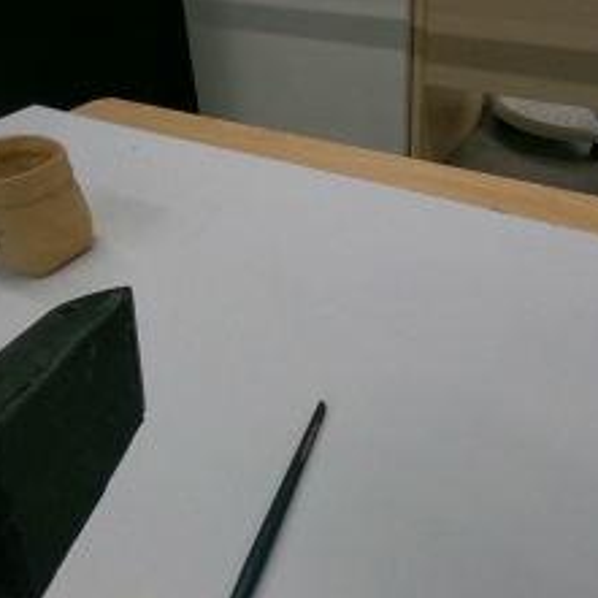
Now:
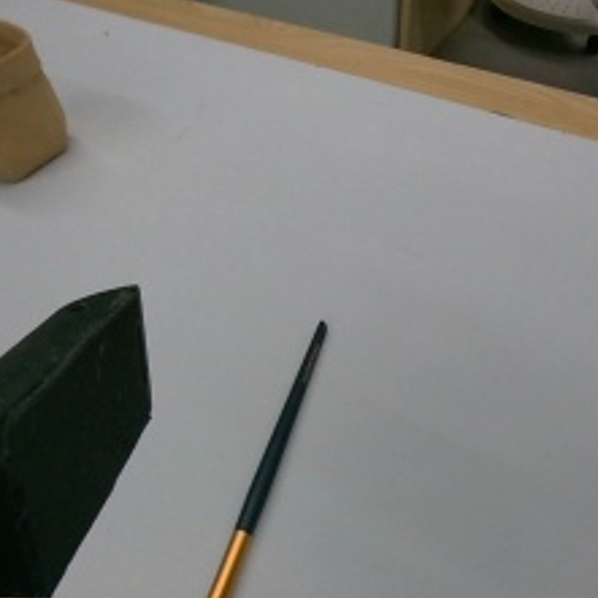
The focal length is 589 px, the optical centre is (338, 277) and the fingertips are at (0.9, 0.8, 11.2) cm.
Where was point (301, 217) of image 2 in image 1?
[304, 305]
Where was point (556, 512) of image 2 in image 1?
[552, 583]
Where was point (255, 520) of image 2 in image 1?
[249, 595]
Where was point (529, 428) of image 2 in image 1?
[524, 501]
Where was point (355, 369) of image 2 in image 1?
[352, 447]
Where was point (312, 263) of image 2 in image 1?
[313, 347]
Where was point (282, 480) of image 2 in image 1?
[278, 556]
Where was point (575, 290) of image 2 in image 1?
[569, 369]
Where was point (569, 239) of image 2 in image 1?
[563, 322]
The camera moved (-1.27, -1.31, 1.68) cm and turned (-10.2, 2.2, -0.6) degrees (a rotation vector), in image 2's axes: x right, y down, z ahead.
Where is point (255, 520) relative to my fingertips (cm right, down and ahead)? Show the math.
In image 1: (249, 595)
Lens distortion: small
Without the rotation = (249, 595) rotated by (10.2, -2.2, 0.6) degrees = (231, 471)
Parallax in y = 471 - 520 = -49 px
Pixels from centre = 471 - 277 = 194 px
Depth = (focal length · move down - pixels from centre · move ahead) / parallax = (589 · (-1.31) - 194 · 1.68) / (-49) = (-771.59 - 325.92) / (-49) = -1097.51 / (-49) = 22.4 cm
Right of the camera = (x - centre x) · depth / focal length = (255 - 338) · 22.4 / 589 = -3.2 cm
Down from the camera = (y - centre y) · depth / focal length = (520 - 277) · 22.4 / 589 = 9.2 cm
Offset = (right, down, depth) - fingertips = (-3.2, 9.2, 22.4) - (0.9, 0.8, 11.2) = (-4.1, 8.4, 11.2) cm
Would the fingertips close on that exact spot? no
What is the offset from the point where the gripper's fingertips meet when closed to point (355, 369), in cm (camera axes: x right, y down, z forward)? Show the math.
In image 1: (352, 447)
Lens distortion: small
Without the rotation = (352, 447) rotated by (10.2, -2.2, 0.6) degrees = (328, 338)
Parallax in y = 338 - 369 = -31 px
Pixels from centre = 338 - 277 = 61 px
Depth = (focal length · move down - pixels from centre · move ahead) / parallax = (589 · (-1.31) - 61 · 1.68) / (-31) = (-771.59 - 102.48) / (-31) = -874.07 / (-31) = 28.2 cm
Right of the camera = (x - centre x) · depth / focal length = (355 - 338) · 28.2 / 589 = 0.8 cm
Down from the camera = (y - centre y) · depth / focal length = (369 - 277) · 28.2 / 589 = 4.4 cm
Offset = (right, down, depth) - fingertips = (0.8, 4.4, 28.2) - (0.9, 0.8, 11.2) = (-0.1, 3.6, 17.0) cm
Would the fingertips close on that exact spot? no
